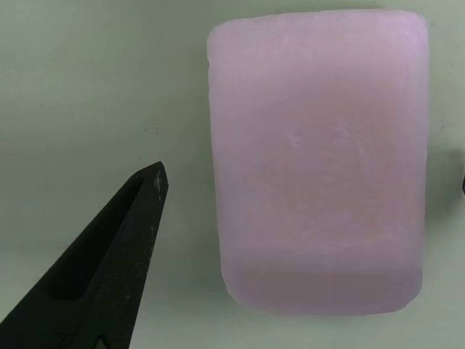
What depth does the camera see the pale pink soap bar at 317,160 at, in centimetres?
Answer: It's about 10.9 cm away.
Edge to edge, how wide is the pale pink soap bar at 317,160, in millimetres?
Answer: 59 mm or so.
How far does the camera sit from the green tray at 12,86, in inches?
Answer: About 5.5 in from the camera.
